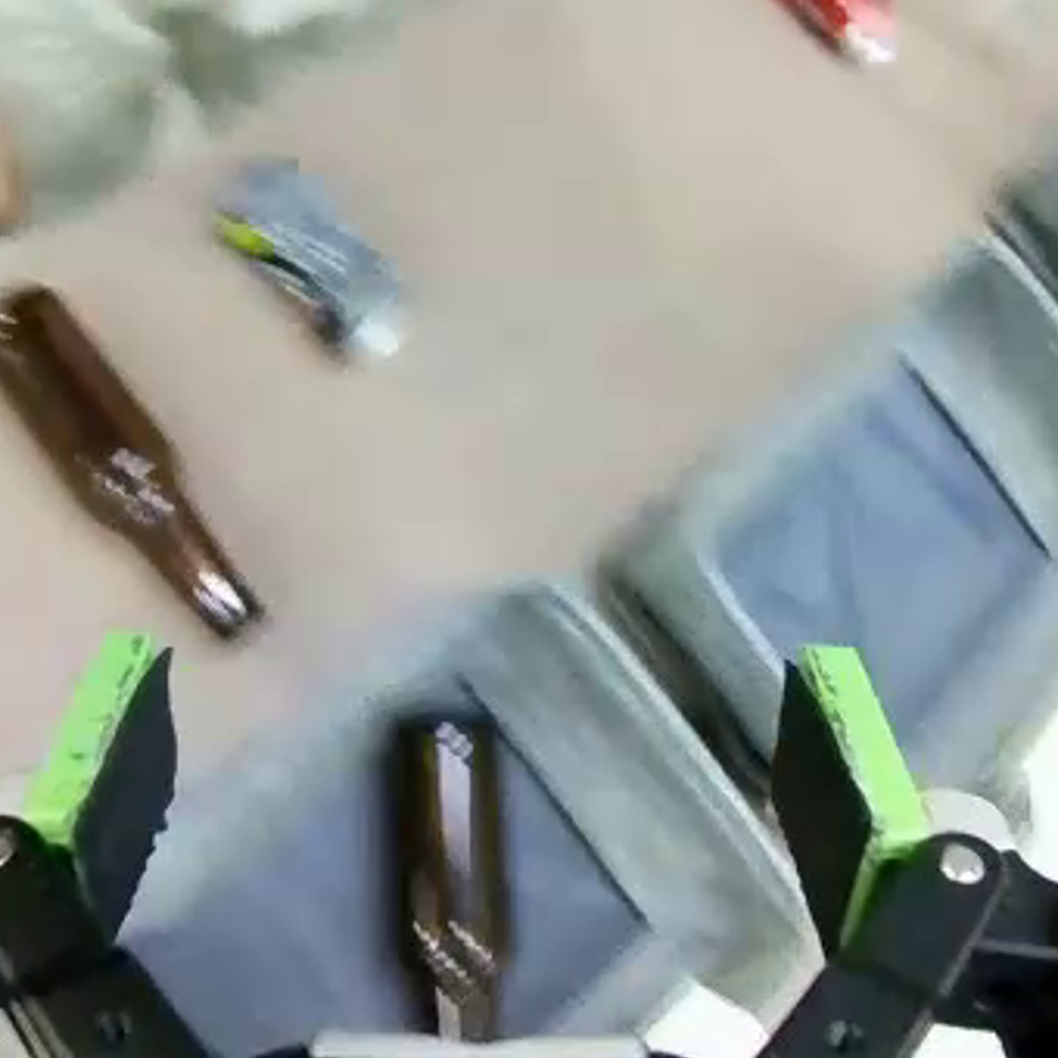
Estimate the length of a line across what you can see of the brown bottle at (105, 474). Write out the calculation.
True size ≈ 4.9 cm
Edges: (75, 497), (160, 434)
Size in pixels = √((160 − 75)² + (497 − 434)²) = 106 px
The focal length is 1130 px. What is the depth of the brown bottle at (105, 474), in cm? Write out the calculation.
Depth = focal length × true size / size in pixels = 1130 × 4.9 / 106 = 52.2 cm
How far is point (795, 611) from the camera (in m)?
0.565
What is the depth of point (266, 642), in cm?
52.8
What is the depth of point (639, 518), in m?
0.579
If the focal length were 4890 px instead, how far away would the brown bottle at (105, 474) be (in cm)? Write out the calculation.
Depth = focal length × true size / size in pixels = 4890 × 4.9 / 106 = 226.0 cm
